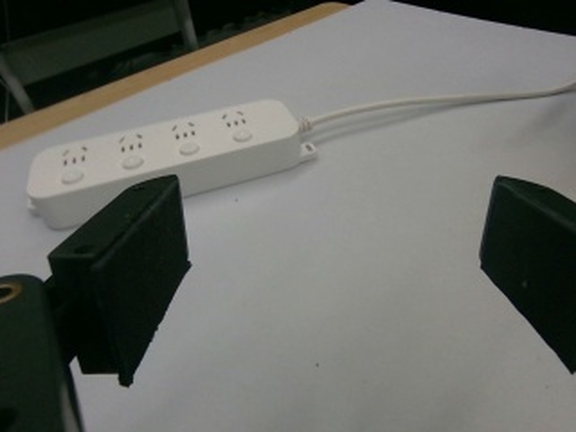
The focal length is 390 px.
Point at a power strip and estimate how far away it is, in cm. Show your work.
Pixel: (222, 148)
Edges: (28, 196), (299, 124)
Apparent size = √((299 - 28)² + (196 - 124)²) = 280 px
Physical size ≈ 20.1 cm
Depth = focal length · physical size / apparent size = 390 · 20.1 / 280 = 28.0 cm
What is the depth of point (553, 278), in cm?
8.1
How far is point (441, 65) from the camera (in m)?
0.46
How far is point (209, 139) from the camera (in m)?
0.31
